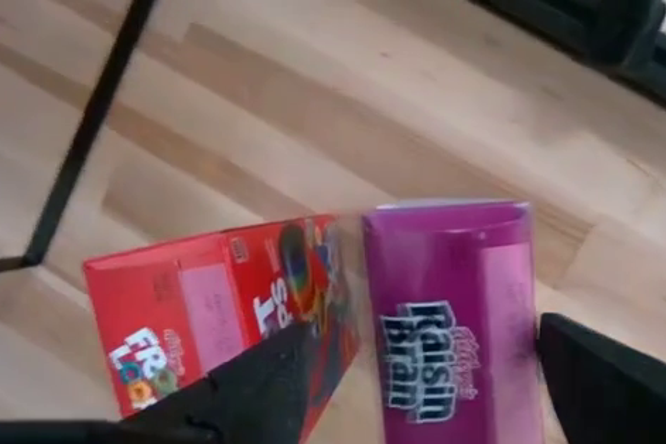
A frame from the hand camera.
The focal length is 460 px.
[request] Which side of the red cereal box at x=194, y=296 do I nudge, right or left, so it ends up closer to the middle of the image?
[reply] left
[request] Suppose you stand behind the camera facing the same way. Which shoulder, left or right, is the magenta Raisin Bran cereal box at x=448, y=249 closer to?
[reply] right
